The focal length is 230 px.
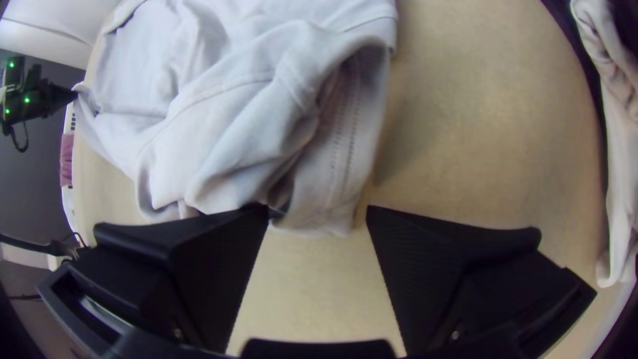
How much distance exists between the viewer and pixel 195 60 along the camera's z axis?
149mm

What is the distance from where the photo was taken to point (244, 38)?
0.14 metres

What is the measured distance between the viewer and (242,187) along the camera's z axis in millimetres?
94

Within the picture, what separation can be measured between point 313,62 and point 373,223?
0.239 feet

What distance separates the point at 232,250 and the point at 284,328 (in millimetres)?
128

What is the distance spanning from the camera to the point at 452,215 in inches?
4.38

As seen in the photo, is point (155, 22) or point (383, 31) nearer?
point (383, 31)

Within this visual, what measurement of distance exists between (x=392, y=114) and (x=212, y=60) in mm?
132

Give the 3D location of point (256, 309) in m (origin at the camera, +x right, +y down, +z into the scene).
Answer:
(-0.051, 0.127, 0.148)

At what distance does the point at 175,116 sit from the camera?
0.371 feet

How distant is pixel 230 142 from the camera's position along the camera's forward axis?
0.296 feet

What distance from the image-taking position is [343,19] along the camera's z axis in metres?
0.12

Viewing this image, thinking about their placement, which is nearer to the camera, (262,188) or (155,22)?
(262,188)

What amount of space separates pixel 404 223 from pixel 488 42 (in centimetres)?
13.1

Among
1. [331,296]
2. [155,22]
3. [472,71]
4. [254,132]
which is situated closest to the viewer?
[254,132]

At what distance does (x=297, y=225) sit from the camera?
11.2 centimetres

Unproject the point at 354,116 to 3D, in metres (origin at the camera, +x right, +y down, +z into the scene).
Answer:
(0.015, -0.016, 0.099)

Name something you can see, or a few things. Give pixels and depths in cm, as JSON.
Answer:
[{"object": "sleeve", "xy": [345, 152], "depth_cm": 10.0}]
